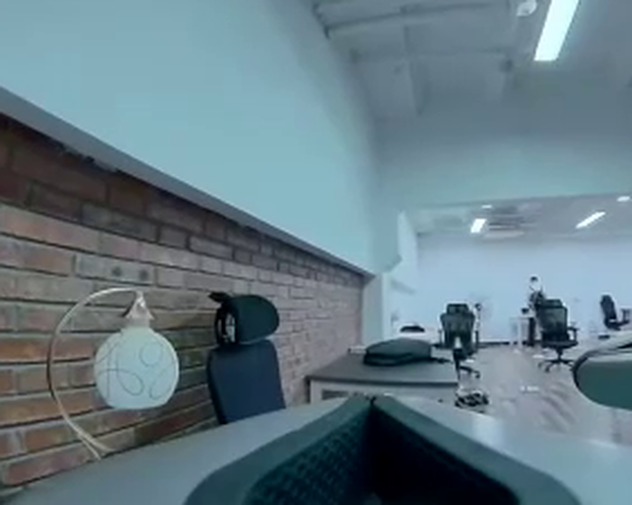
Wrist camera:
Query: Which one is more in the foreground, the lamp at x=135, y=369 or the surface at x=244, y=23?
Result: The lamp at x=135, y=369
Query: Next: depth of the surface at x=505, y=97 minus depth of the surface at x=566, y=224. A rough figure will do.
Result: -1.6 metres
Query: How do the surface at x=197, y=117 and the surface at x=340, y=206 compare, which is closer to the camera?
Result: The surface at x=197, y=117
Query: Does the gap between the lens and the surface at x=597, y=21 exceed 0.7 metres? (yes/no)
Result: Yes
